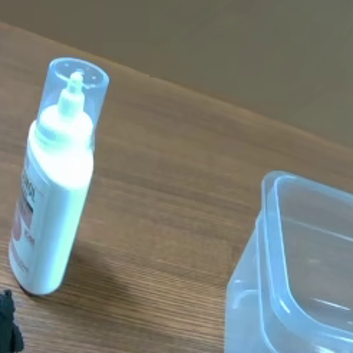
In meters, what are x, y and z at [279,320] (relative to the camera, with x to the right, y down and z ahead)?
(0.048, 0.067, 0.215)

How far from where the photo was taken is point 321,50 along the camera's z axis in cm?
56.3

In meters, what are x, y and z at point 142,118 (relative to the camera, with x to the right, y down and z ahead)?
(-0.035, -0.063, 0.513)

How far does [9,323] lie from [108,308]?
0.211 m

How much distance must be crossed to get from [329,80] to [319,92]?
0.020 meters

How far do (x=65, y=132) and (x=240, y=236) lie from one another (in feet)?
0.687

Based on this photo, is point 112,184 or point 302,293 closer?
point 302,293

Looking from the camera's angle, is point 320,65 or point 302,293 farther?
point 320,65

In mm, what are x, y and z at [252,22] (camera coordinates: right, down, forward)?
(92, -188, 553)

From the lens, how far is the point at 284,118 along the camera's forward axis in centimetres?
62.3

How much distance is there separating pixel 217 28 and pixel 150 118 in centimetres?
14.8

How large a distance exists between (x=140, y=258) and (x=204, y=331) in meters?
0.072

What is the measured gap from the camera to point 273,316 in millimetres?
218

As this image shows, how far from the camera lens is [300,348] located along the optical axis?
21.8 cm

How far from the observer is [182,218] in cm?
40.0

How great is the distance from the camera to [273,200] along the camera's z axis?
0.276m

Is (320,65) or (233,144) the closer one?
(233,144)

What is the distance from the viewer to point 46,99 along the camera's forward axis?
249mm

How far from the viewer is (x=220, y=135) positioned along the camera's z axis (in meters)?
0.542

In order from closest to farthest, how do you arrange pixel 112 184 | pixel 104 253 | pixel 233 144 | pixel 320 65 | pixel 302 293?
pixel 104 253
pixel 302 293
pixel 112 184
pixel 233 144
pixel 320 65

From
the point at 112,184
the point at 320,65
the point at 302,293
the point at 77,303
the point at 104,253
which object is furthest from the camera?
the point at 320,65

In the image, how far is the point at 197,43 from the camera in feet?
1.892

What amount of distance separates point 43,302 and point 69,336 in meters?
0.028
